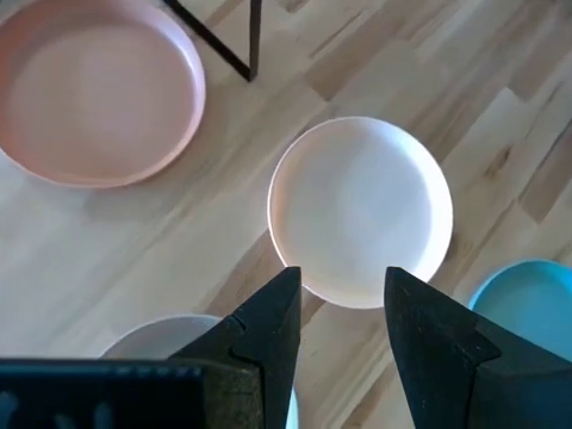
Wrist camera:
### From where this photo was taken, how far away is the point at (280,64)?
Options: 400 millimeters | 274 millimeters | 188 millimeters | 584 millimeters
400 millimeters

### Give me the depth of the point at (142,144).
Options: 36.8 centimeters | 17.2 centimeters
36.8 centimeters

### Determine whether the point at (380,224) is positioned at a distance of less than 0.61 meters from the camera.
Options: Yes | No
Yes

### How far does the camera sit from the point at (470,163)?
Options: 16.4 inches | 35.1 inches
16.4 inches

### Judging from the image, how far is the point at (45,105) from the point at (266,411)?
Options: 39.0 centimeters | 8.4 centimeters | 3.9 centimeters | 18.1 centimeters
39.0 centimeters

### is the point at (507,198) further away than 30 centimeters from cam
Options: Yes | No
Yes

